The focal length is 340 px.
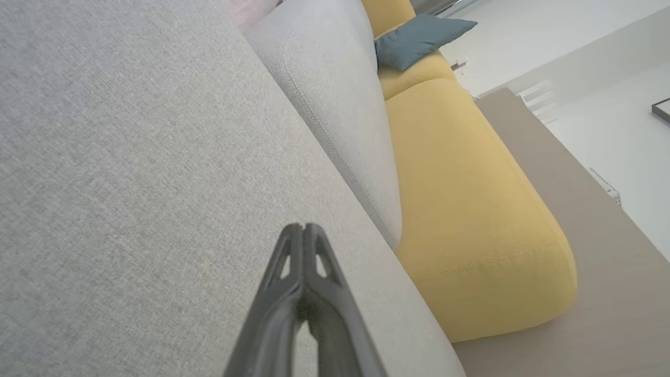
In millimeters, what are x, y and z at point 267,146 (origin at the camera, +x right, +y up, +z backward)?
(-63, 39, -314)

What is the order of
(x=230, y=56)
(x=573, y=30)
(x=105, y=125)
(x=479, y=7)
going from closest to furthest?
(x=105, y=125)
(x=230, y=56)
(x=573, y=30)
(x=479, y=7)

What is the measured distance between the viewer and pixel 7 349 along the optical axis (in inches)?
4.09

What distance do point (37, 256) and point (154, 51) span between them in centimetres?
16.5

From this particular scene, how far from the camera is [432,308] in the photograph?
85.6 centimetres

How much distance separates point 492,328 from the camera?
0.889 metres

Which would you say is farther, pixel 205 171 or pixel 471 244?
pixel 471 244

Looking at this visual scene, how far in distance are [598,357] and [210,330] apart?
962 millimetres

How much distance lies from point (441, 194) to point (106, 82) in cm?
92.1

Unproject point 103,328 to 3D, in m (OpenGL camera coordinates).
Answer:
(-0.100, -0.061, -0.134)

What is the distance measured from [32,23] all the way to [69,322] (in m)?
0.151

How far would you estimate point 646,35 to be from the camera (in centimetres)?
173.4

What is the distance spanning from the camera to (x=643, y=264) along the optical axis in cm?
89.6

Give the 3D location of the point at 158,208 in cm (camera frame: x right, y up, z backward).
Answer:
(-9.8, -1.1, -18.0)

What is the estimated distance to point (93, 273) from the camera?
138 mm

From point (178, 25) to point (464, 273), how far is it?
75.5cm

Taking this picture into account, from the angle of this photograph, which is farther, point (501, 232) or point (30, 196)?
point (501, 232)

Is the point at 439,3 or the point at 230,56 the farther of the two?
the point at 439,3

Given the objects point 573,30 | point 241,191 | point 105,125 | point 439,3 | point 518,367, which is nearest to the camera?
point 105,125

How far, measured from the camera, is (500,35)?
2376mm

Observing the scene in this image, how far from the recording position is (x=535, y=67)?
6.097ft

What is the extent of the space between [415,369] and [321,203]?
0.793 feet

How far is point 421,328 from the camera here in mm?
510
